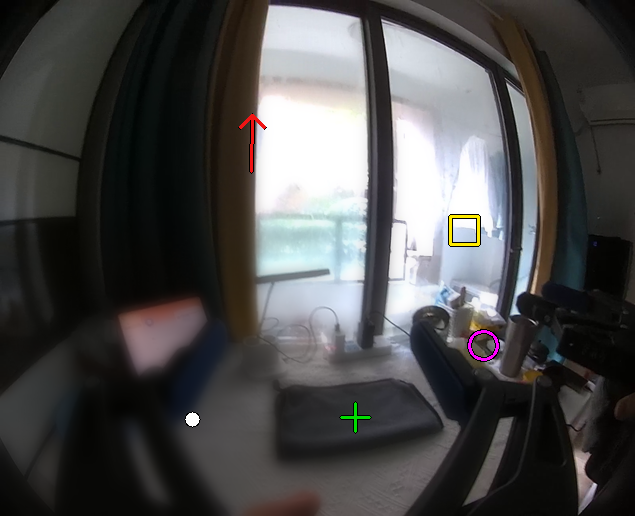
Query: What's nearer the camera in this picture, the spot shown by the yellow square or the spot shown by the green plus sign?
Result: The spot shown by the green plus sign
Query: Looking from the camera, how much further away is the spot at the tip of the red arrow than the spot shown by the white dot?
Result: 168 mm
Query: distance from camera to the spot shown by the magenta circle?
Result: 587 mm
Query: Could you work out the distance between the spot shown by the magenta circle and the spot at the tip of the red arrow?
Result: 919 mm
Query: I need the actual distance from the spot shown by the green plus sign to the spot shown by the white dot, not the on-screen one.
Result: 310 mm
